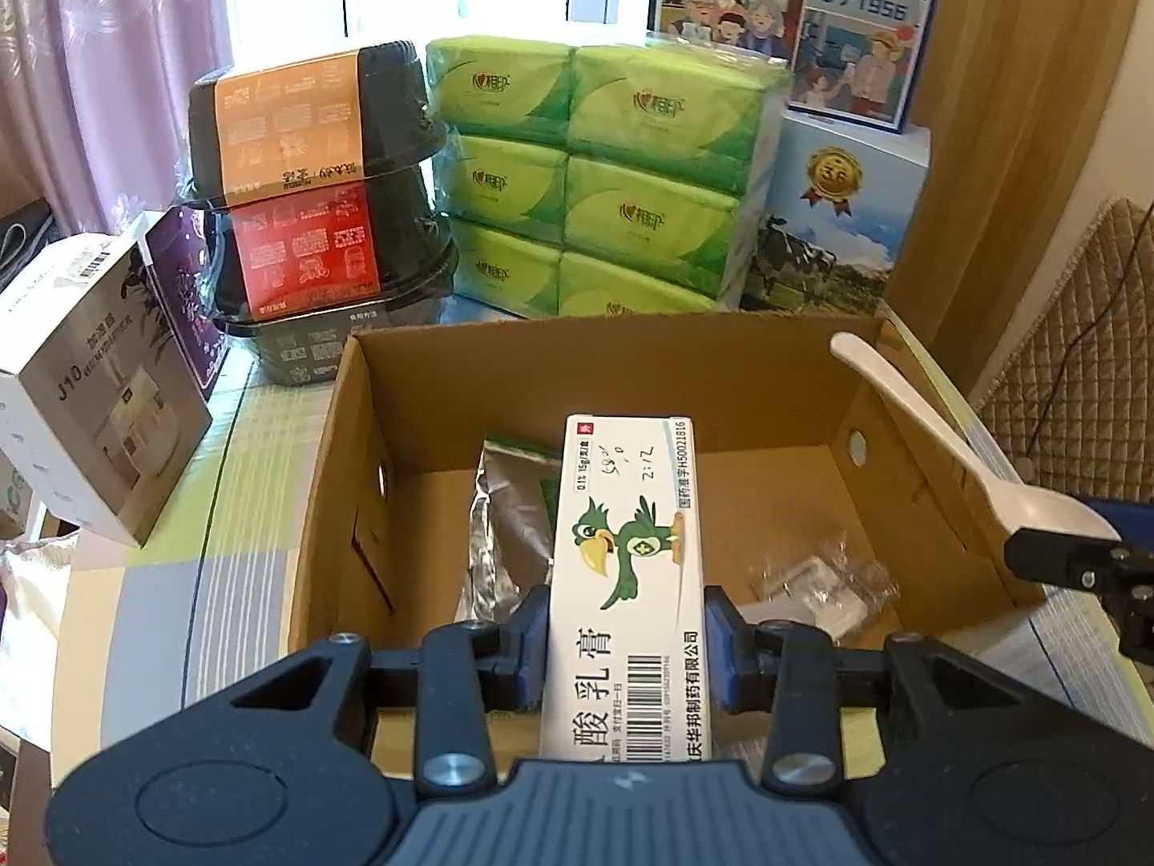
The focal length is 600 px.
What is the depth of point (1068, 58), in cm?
49.2
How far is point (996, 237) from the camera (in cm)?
72.5
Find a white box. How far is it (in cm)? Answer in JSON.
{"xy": [625, 690], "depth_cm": 12.7}
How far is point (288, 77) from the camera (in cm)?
27.5
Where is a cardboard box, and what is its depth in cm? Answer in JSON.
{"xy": [772, 408], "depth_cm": 41.0}
